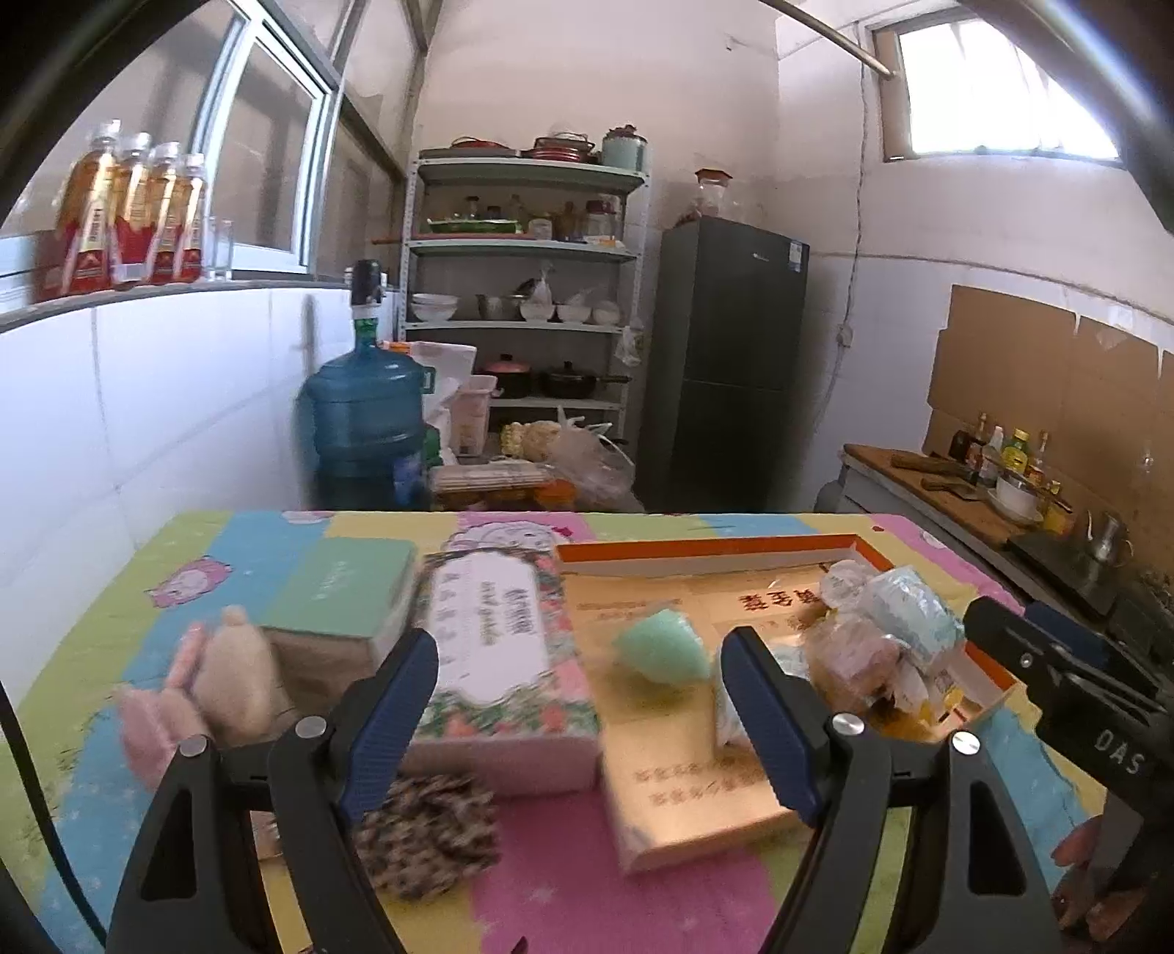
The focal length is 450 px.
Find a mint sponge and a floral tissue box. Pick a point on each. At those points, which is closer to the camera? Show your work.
Mint sponge: at (661, 648), depth ≈ 23.2 cm
Floral tissue box: at (500, 646), depth ≈ 19.1 cm
Compare the depths: 19.1 < 23.2
Closer: floral tissue box
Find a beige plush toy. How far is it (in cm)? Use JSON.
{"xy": [221, 683], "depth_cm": 13.9}
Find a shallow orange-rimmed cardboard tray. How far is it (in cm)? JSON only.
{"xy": [705, 552], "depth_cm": 35.3}
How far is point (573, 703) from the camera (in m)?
0.17
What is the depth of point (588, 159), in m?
1.55
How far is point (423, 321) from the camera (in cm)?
167.7
